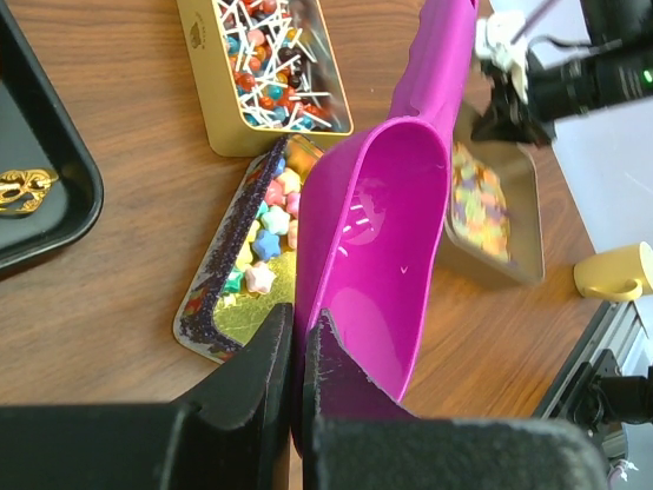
The camera is separated from the scoop at (378,230) by 18.6 centimeters.
The distance between the lens and the spot at pixel (86,331) is 27.4 centimeters.
From the look of it, the spot at pixel (647,167) is 78.3 centimeters from the camera.
Of the pair the spot at pixel (138,410) and the spot at pixel (85,128), the one farther out is the spot at pixel (85,128).
The depth of the spot at pixel (216,121) is 34.9 centimeters.
The straight-line distance between the spot at pixel (138,410) and the scoop at (378,230) is 15.7 centimeters.
